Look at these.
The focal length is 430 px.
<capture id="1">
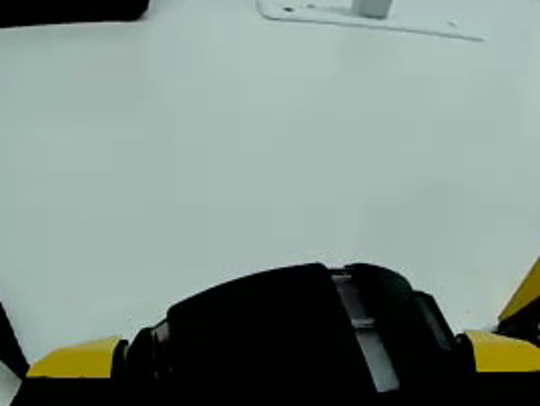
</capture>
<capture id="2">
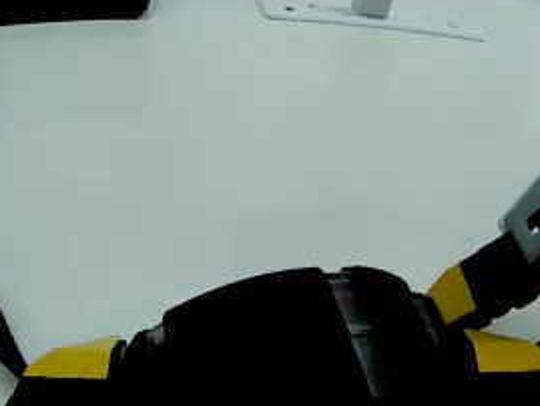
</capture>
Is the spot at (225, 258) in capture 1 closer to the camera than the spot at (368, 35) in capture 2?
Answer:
Yes
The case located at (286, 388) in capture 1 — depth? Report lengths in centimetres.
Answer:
7.2 cm
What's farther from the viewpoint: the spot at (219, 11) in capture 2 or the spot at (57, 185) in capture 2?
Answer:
The spot at (219, 11) in capture 2
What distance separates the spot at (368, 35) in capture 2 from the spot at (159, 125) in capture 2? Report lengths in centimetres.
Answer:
25.9 cm
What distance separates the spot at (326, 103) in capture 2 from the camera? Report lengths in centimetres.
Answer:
29.6 cm
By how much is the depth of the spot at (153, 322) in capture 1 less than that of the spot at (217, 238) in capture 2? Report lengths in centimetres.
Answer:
3.6 cm
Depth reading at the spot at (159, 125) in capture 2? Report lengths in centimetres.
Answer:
25.0 cm
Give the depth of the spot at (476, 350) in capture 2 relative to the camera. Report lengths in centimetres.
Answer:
8.8 cm
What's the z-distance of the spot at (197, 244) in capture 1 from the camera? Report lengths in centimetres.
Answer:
19.6 cm
